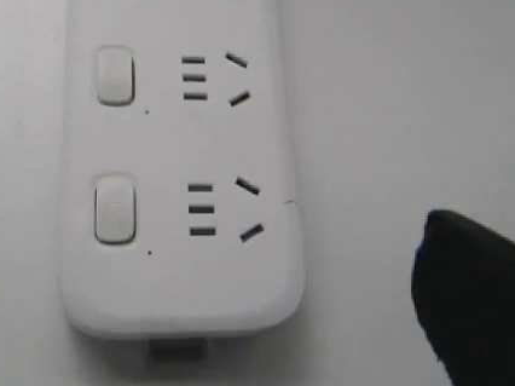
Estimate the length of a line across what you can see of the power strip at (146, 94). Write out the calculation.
Actual size ≈ 6.8 cm
Edge pixels: (65, 96), (281, 93)
Apparent size = sqrt((281 - 65)^2 + (96 - 93)^2) = 216 px
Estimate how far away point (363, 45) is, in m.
0.230
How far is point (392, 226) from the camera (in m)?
0.204
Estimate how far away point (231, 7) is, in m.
0.199
